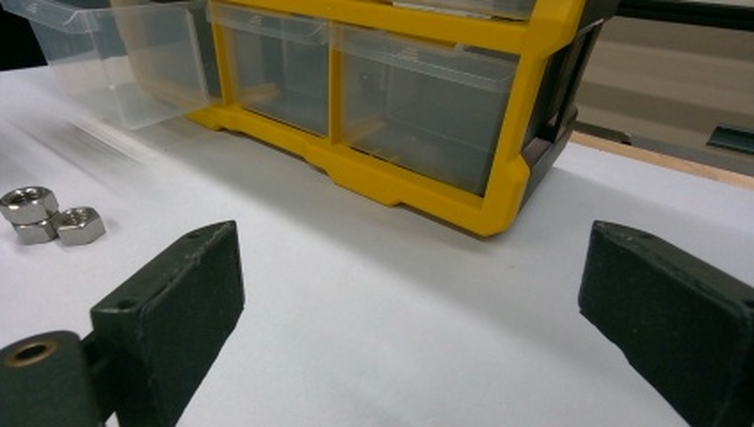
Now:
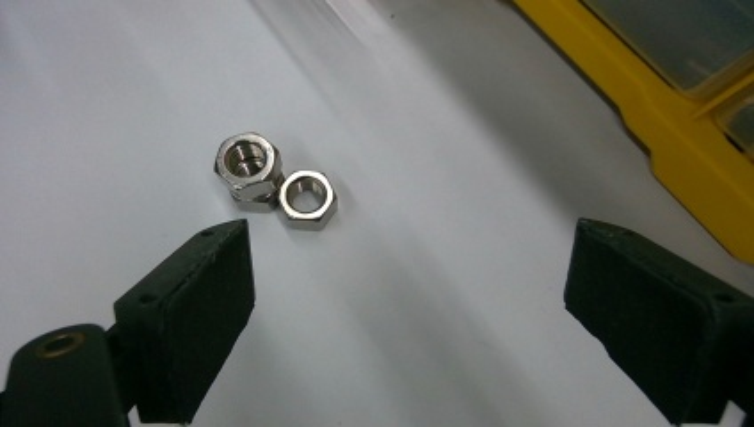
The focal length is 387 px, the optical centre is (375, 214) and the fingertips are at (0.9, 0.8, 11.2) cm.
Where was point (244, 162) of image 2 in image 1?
[22, 197]
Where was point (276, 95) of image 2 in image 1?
[70, 189]
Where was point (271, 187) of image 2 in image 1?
[44, 213]
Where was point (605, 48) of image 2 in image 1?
[283, 131]
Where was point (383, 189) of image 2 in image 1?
[144, 219]
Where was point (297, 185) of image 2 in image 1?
[70, 215]
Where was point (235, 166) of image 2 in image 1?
[14, 200]
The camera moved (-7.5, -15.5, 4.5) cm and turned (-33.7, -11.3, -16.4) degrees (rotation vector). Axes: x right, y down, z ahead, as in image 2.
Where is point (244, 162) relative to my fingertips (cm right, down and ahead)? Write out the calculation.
Match in image 1: (22, 197)
Lens distortion: small
Without the rotation = (22, 197) rotated by (33.7, 11.3, 16.4) degrees = (118, -156)
Disparity in y = -156 - 162 = -318 px
Pixels from centre = -156 - 214 = -370 px
Depth = (focal length * move down - pixels from centre * move ahead) / disparity = (387 * (-15.5) - (-370) * 4.5) / (-318) = (-5998.5 - (-1665)) / (-318) = -4333.5 / (-318) = 13.6 cm
Right of the camera = (x - centre x) * depth / focal length = (244 - 375) * 13.6 / 387 = -4.6 cm
Down from the camera = (y - centre y) * depth / focal length = (162 - 214) * 13.6 / 387 = -1.8 cm
From the fingertips = (right, down, depth) - fingertips = (-4.6, -1.8, 13.6) - (0.9, 0.8, 11.2) = (-5.5, -2.6, 2.4) cm
Is that point where the fingertips would close? no
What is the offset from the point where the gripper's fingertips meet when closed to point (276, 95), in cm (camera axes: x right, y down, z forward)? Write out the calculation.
Match in image 1: (70, 189)
Lens distortion: small
Without the rotation = (70, 189) rotated by (33.7, 11.3, 16.4) degrees = (165, -156)
Disparity in y = -156 - 95 = -251 px
Pixels from centre = -156 - 214 = -370 px
Depth = (focal length * move down - pixels from centre * move ahead) / disparity = (387 * (-15.5) - (-370) * 4.5) / (-251) = (-5998.5 - (-1665)) / (-251) = -4333.5 / (-251) = 17.3 cm
Right of the camera = (x - centre x) * depth / focal length = (276 - 375) * 17.3 / 387 = -4.4 cm
Down from the camera = (y - centre y) * depth / focal length = (95 - 214) * 17.3 / 387 = -5.3 cm
From the fingertips = (right, down, depth) - fingertips = (-4.4, -5.3, 17.3) - (0.9, 0.8, 11.2) = (-5.3, -6.1, 6.1) cm
Is that point where the fingertips would close? no
